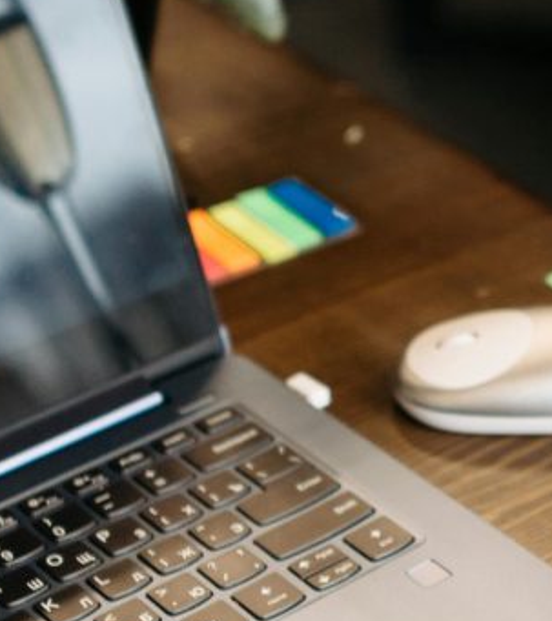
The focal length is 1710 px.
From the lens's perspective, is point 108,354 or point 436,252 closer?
point 108,354

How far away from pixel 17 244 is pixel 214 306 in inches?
3.7

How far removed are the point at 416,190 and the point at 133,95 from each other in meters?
0.23

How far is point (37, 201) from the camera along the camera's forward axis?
0.71 metres

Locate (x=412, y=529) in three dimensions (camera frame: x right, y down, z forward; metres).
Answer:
(0.05, 0.08, 0.64)

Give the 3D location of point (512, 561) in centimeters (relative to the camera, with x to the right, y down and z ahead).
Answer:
(9, 9, 62)

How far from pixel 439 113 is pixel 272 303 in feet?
5.31

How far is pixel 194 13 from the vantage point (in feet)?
3.64

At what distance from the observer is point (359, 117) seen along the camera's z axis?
0.98m

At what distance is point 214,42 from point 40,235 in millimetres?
395

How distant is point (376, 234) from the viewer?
2.86 feet

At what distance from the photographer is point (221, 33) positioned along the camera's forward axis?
1083 millimetres

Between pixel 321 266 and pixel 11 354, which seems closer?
pixel 11 354

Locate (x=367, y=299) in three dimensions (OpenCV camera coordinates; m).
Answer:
(0.04, -0.01, 0.82)

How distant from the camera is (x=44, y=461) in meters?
0.70

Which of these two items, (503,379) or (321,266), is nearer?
(503,379)

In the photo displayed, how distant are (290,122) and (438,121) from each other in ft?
4.67

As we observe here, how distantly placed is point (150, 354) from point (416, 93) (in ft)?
5.79

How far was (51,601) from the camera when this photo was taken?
2.05 feet

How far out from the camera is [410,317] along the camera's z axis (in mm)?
805

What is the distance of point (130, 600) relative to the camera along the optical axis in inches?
24.5
